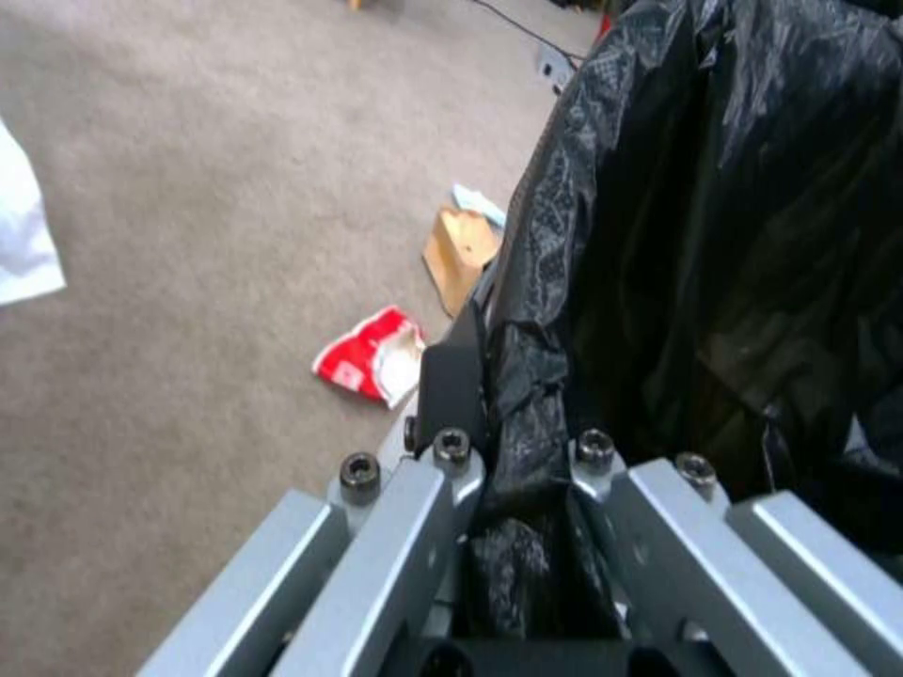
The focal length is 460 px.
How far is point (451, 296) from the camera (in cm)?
76.3
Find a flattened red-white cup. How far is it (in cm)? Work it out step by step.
Position in the image: (375, 354)
Edge pixels: (346, 390), (416, 324)
Size in pixels = √((416 − 346)² + (390 − 324)²) = 96 px
Physical size ≈ 12.6 cm
Depth = focal length × physical size ÷ size in pixels = 460 × 12.6 ÷ 96 = 60.4 cm
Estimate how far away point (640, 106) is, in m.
0.14
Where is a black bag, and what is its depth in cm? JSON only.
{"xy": [716, 236], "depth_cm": 17.4}
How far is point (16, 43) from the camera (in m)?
0.79
